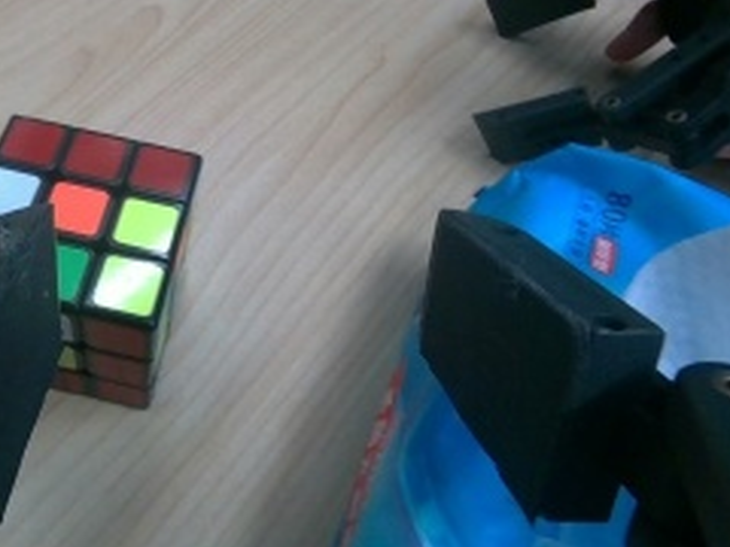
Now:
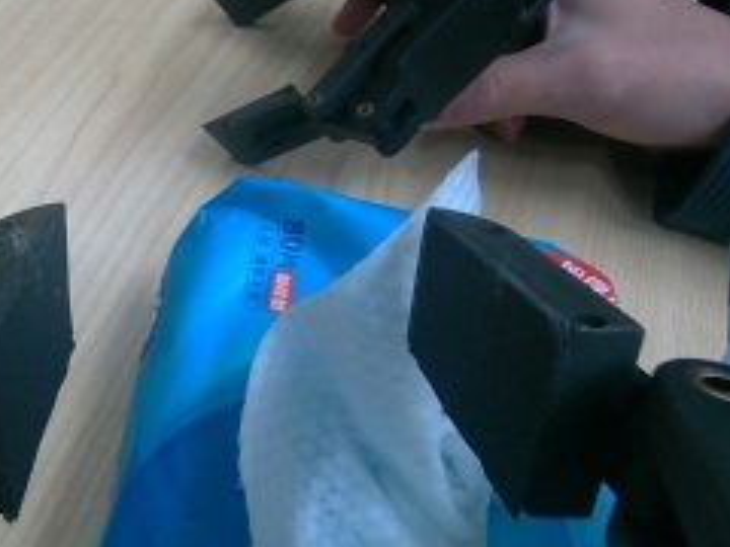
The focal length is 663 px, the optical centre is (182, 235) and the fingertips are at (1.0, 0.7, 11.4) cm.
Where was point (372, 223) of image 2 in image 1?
[714, 206]
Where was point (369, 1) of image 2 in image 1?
[653, 30]
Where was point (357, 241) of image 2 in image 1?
[692, 221]
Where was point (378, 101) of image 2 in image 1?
[693, 110]
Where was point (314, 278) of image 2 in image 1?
[637, 248]
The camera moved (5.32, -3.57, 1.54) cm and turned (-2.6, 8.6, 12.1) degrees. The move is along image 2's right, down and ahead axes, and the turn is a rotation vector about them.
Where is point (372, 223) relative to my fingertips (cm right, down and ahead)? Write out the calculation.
In image 1: (714, 206)
Lens distortion: small
Corrected for the turn = (714, 206) rotated by (2.6, -8.6, -12.1) degrees = (552, 89)
Shift in x = 552 - 372 = 180 px
Pixels from centre = 552 - 182 = 370 px
Depth = (focal length * move right - pixels from centre * move ahead) / shift = (663 * 5.32 - 370 * 1.54) / 180 = (3527.16 - 569.8) / 180 = 2957.36 / 180 = 16.4 cm
Right of the camera = (x - centre x) * depth / focal length = (372 - 182) * 16.4 / 663 = 4.7 cm
Down from the camera = (y - centre y) * depth / focal length = (223 - 235) * 16.4 / 663 = -0.3 cm
Offset = (right, down, depth) - fingertips = (4.7, -0.3, 16.4) - (1.0, 0.7, 11.4) = (3.7, -1.0, 5.0) cm
Between the fingers? no
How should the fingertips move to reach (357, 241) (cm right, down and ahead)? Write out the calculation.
In image 1: (692, 221)
Lens distortion: small
Corrected for the turn = (692, 221) rotated by (2.6, -8.6, -12.1) degrees = (536, 106)
Shift in x = 536 - 357 = 179 px
Pixels from centre = 536 - 182 = 354 px
Depth = (focal length * move right - pixels from centre * move ahead) / shift = (663 * 5.32 - 354 * 1.54) / 179 = (3527.16 - 545.16) / 179 = 2982 / 179 = 16.7 cm
Right of the camera = (x - centre x) * depth / focal length = (357 - 182) * 16.7 / 663 = 4.4 cm
Down from the camera = (y - centre y) * depth / focal length = (241 - 235) * 16.7 / 663 = 0.2 cm
Offset = (right, down, depth) - fingertips = (4.4, 0.2, 16.7) - (1.0, 0.7, 11.4) = (3.4, -0.5, 5.3) cm
Between the fingers? no
